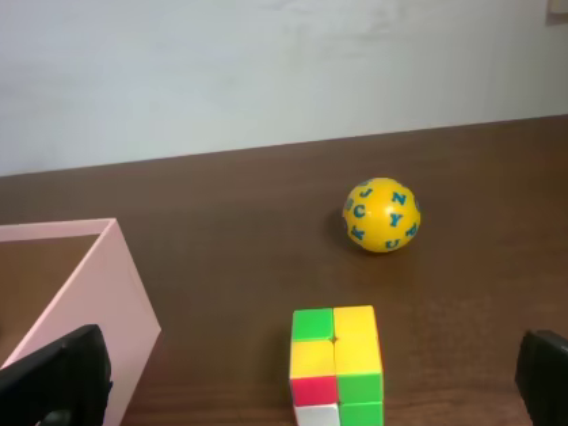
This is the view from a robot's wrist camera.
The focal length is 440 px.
Raising the minimum range of a depth filter until one of the colour cube @ (336, 364) or the ball is dropped, which goes first?
Answer: the colour cube
If the colour cube @ (336, 364) gets picked up only if it is not closer to the camera than the ball, does the colour cube @ (336, 364) get picked up?
Answer: no
